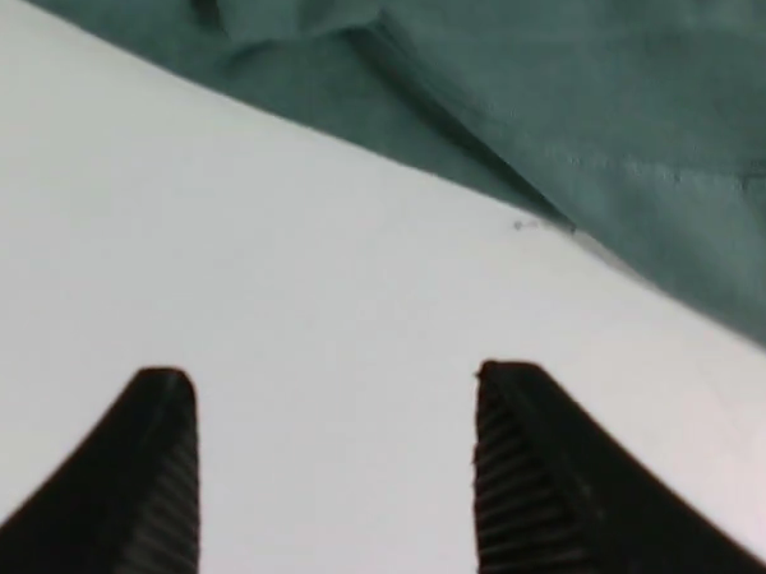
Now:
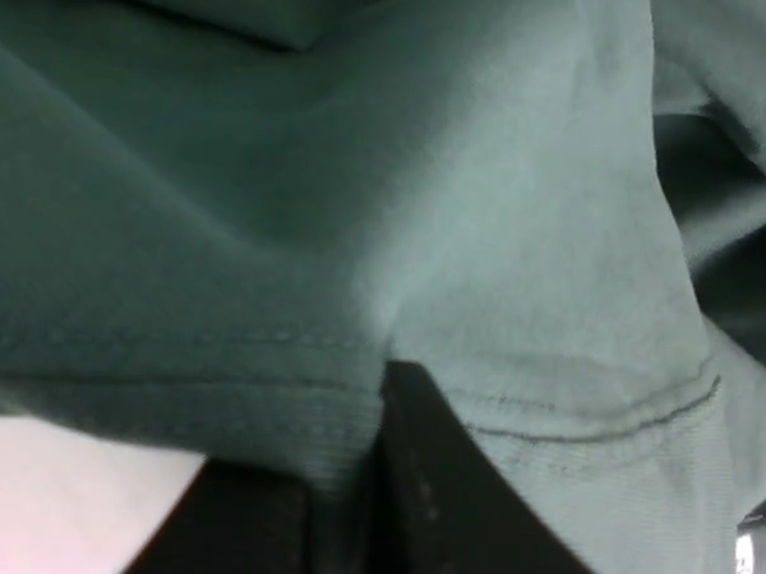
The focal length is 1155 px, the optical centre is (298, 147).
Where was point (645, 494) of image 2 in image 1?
out of view
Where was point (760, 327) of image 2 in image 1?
out of view
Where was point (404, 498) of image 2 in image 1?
on the gripper
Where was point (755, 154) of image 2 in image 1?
out of view
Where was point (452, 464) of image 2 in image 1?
on the gripper
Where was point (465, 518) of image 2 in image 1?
on the gripper
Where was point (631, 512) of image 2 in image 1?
out of view
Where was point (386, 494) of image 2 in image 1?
on the gripper
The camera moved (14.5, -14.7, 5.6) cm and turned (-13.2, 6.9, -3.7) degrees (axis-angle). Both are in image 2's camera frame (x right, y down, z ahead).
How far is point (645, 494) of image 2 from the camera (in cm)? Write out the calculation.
Match in image 1: out of view, so can't triangulate
Depth by eye ≈ 18.7 cm
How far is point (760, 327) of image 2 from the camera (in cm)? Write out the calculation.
Match in image 1: out of view, so can't triangulate
Depth by eye ≈ 28.4 cm
